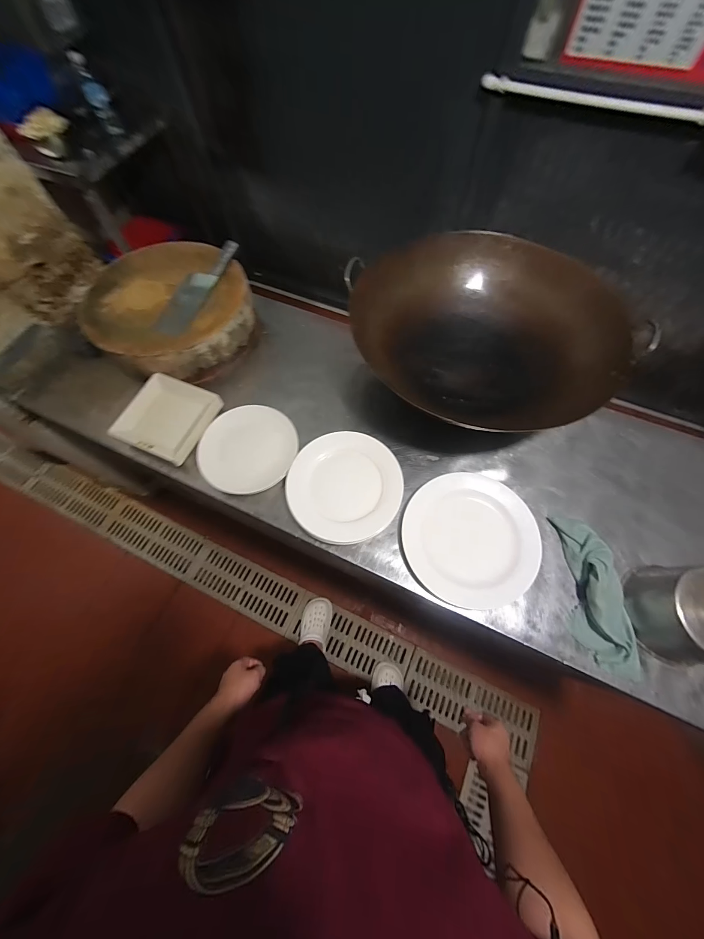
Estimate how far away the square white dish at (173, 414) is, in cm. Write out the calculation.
Opposite edges: (189, 384), (143, 451)
Physical size ≈ 19.7 cm
Apparent size = √((189 - 143)² + (451 - 384)²) = 81 px
Focal length ≈ 320 px
Distance = focal length × physical size / apparent size = 320 × 19.7 / 81 = 77.8 cm
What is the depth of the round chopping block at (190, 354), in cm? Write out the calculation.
Opposite edges: (77, 316), (256, 316)
Physical size ≈ 49.4 cm
Apparent size = 256 - 77 = 179 px
Distance = focal length × physical size / apparent size = 320 × 49.4 / 179 = 88.3 cm
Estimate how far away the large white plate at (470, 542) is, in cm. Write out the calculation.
Opposite edges: (400, 543), (542, 543)
Physical size ≈ 29.5 cm
Apparent size = 542 - 400 = 142 px
Distance = focal length × physical size / apparent size = 320 × 29.5 / 142 = 66.5 cm
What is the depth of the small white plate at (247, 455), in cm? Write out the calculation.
Opposite edges: (195, 450), (298, 450)
Physical size ≈ 23.6 cm
Apparent size = 298 - 195 = 103 px
Distance = focal length × physical size / apparent size = 320 × 23.6 / 103 = 73.3 cm
